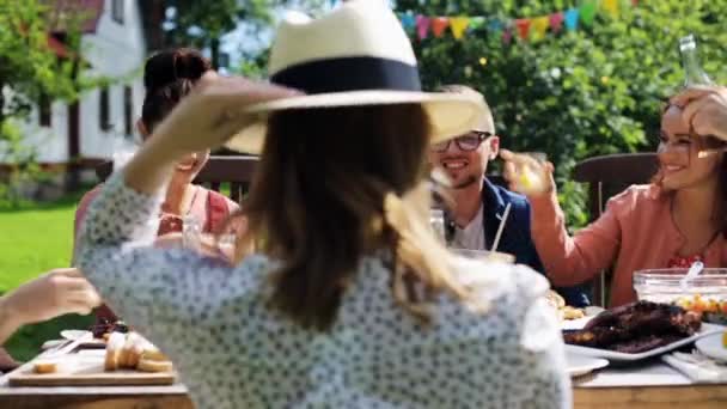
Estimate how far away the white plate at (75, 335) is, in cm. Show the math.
Edges: (59, 332), (91, 332)
True size ≈ 6.7 cm
Apparent size = 91 - 59 = 32 px
Focal length ≈ 1280 px
Distance = focal length * true size / apparent size = 1280 * 6.7 / 32 = 268.0 cm
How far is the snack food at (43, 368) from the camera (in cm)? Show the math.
Edges: (32, 368), (57, 366)
True size ≈ 4.3 cm
Apparent size = sqrt((57 - 32)^2 + (368 - 366)^2) = 25 px
Distance = focal length * true size / apparent size = 1280 * 4.3 / 25 = 220.2 cm
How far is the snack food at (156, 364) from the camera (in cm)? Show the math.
Edges: (137, 364), (172, 366)
True size ≈ 6.1 cm
Apparent size = sqrt((172 - 137)^2 + (366 - 364)^2) = 35 px
Distance = focal length * true size / apparent size = 1280 * 6.1 / 35 = 223.1 cm
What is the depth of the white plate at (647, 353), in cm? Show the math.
Edges: (571, 352), (726, 327)
True size ≈ 28.9 cm
Apparent size = sqrt((726 - 571)^2 + (352 - 327)^2) = 157 px
Distance = focal length * true size / apparent size = 1280 * 28.9 / 157 = 235.6 cm
